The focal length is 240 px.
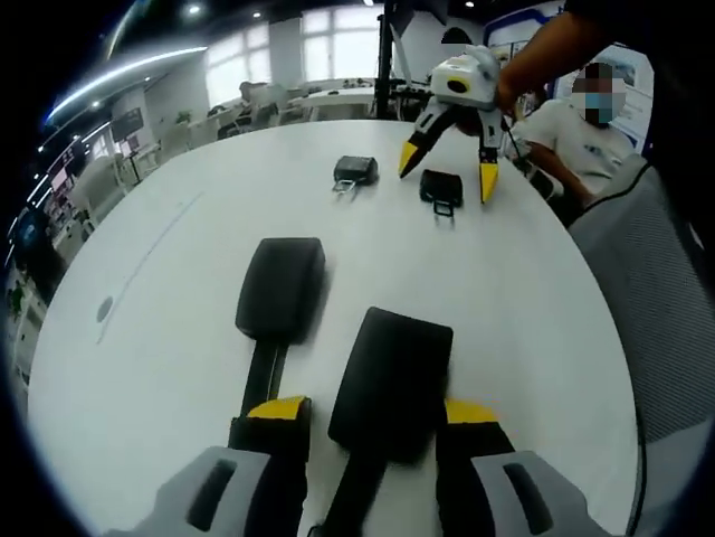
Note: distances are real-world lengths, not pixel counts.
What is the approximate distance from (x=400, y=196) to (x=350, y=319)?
0.171 m

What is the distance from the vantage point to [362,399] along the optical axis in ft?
0.310

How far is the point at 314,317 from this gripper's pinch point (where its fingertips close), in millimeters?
72

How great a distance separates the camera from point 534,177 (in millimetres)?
819

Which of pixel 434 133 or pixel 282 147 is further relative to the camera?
pixel 282 147

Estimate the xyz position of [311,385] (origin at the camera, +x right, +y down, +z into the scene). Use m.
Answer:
(-0.034, 0.057, 0.130)

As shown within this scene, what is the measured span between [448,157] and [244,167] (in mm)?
376

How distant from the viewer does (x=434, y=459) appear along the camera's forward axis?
10.2 cm

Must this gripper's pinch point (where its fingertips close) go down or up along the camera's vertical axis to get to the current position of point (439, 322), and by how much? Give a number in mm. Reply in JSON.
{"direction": "up", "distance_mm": 35}

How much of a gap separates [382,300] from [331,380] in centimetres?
6.7

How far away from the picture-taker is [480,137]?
224 mm

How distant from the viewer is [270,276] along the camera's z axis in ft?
0.478

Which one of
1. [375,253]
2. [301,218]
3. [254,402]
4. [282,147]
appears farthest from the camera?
[282,147]

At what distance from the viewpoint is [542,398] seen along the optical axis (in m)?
0.116

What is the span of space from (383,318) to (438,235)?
12.6cm

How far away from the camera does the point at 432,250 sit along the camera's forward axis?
0.203 metres

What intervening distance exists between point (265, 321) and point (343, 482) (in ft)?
0.335

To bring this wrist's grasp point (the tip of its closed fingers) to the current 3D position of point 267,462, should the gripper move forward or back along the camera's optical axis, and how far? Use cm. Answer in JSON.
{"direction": "back", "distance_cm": 6.0}

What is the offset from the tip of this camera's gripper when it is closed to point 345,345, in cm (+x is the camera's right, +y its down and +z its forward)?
(-1.8, -2.3, 3.2)

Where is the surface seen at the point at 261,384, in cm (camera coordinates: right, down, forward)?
(-6.4, 5.7, 12.4)

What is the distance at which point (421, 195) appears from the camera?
0.818 feet

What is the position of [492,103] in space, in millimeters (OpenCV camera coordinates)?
(150, -225, 192)

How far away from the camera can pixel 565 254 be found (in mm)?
207

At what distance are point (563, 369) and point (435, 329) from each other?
12.1cm

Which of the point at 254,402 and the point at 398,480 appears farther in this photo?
the point at 254,402

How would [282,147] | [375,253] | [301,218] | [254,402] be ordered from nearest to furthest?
[254,402], [375,253], [301,218], [282,147]

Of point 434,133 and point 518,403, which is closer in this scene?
point 518,403
